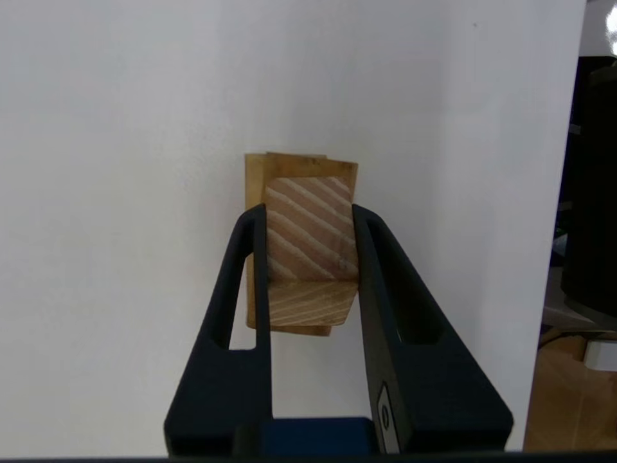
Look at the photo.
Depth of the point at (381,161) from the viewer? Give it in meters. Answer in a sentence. From the viewpoint of this photo, the point at (381,161) is 0.173 m away.
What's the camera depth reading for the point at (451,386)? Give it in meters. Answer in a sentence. The point at (451,386) sits 0.072 m from the camera.
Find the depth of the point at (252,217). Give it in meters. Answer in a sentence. Along the camera's viewing axis, the point at (252,217) is 0.116 m out.
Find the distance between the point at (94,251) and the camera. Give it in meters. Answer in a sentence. The point at (94,251) lies at roughly 0.168 m from the camera.
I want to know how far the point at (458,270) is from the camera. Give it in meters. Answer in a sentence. The distance from the camera to the point at (458,270) is 0.186 m.
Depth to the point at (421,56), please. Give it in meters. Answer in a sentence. The distance between the lens and the point at (421,56) is 0.167 m.
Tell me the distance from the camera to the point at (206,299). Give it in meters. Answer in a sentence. Along the camera's viewing axis, the point at (206,299) is 0.177 m out.
